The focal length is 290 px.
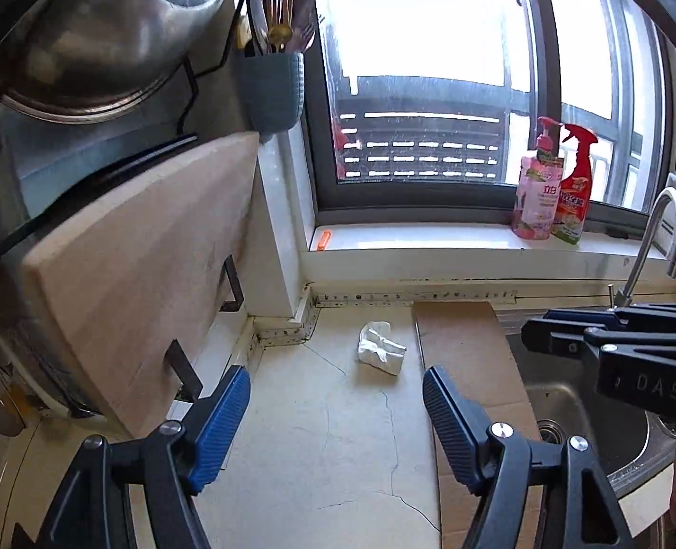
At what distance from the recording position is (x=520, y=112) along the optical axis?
1.612ft

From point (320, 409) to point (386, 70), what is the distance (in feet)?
2.100

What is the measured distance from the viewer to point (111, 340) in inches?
5.12

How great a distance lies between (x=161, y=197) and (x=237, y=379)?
13.1cm

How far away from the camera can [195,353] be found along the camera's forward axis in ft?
0.946

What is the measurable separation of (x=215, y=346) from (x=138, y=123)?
0.321 meters

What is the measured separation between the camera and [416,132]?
0.563 m

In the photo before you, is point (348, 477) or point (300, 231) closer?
point (348, 477)

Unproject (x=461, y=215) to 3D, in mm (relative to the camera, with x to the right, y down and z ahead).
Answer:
(272, -133, 596)

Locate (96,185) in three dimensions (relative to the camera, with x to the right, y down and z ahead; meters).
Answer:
(-0.144, -0.057, 0.125)

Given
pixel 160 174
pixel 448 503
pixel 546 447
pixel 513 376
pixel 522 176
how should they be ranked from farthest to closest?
pixel 522 176, pixel 513 376, pixel 448 503, pixel 160 174, pixel 546 447

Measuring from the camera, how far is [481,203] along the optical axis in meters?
0.608

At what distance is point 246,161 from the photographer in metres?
0.303

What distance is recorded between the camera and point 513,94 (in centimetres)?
47.0

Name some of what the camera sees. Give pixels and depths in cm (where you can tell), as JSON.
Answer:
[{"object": "flat cardboard sheet", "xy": [467, 349], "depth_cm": 44.7}, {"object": "wooden cutting board", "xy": [136, 297], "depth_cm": 15.4}, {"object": "steel sink", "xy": [585, 420]}, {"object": "crumpled white tissue", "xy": [379, 349], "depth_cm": 45.2}, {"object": "pale cracked countertop", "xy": [334, 472], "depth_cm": 31.1}]

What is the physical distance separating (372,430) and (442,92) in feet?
2.111

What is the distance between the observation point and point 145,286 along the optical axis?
0.532 feet
